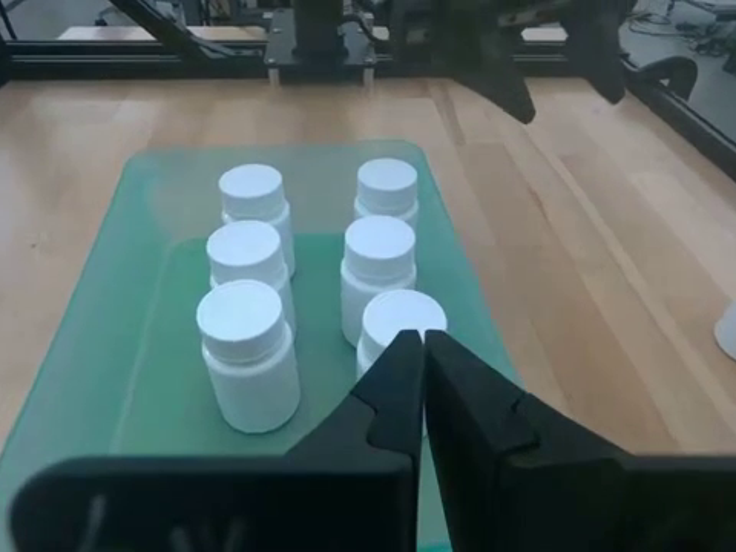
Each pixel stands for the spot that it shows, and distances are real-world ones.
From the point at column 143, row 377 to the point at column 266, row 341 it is 102 millimeters.
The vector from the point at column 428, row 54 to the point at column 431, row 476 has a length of 270 millimeters.
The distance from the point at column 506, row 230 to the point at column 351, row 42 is 341 millimeters.
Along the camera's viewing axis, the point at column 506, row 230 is 373 millimeters out.
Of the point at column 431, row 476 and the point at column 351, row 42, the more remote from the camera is the point at column 351, row 42.
